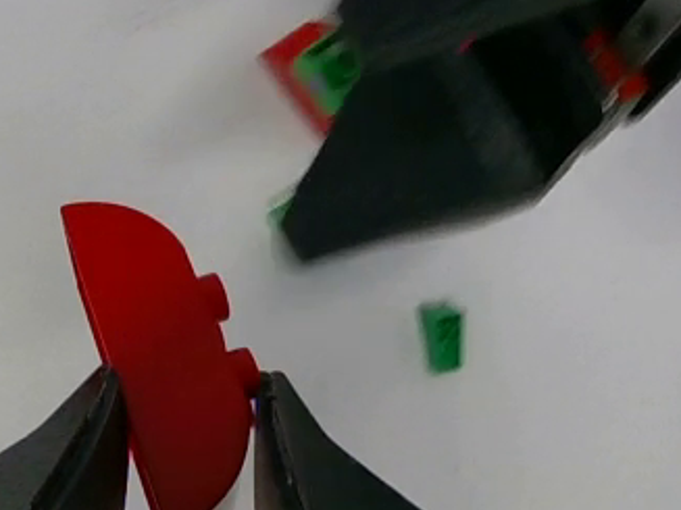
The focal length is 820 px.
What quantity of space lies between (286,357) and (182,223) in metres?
0.08

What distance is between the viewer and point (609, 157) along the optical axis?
19.25 inches

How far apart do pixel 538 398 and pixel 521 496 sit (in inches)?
2.06

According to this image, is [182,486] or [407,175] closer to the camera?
[182,486]

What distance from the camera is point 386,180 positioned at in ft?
0.75

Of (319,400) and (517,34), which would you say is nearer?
(517,34)

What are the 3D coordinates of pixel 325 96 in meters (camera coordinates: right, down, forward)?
(-0.008, -0.074, 0.387)

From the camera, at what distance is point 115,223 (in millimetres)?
143

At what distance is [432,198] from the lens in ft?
0.75

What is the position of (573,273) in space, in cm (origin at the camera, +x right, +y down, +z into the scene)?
(12.7, 1.1, 47.0)

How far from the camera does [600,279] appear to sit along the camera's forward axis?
0.48 m

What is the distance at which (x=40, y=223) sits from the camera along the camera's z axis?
1.200 feet

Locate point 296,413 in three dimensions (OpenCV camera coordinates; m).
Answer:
(-0.006, 0.023, 0.118)

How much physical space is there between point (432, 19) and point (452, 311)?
0.980 feet

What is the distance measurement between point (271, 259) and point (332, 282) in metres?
0.03

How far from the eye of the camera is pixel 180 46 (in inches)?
15.85

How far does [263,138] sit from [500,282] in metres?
0.15

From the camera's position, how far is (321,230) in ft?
0.72

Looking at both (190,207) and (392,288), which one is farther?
(392,288)

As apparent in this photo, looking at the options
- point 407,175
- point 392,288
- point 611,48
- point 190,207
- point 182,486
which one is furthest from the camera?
point 392,288

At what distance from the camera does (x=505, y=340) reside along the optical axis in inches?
17.66

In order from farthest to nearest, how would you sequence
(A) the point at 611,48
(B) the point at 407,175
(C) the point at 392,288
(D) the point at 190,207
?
(C) the point at 392,288 → (D) the point at 190,207 → (B) the point at 407,175 → (A) the point at 611,48

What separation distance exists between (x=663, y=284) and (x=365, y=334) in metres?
0.19
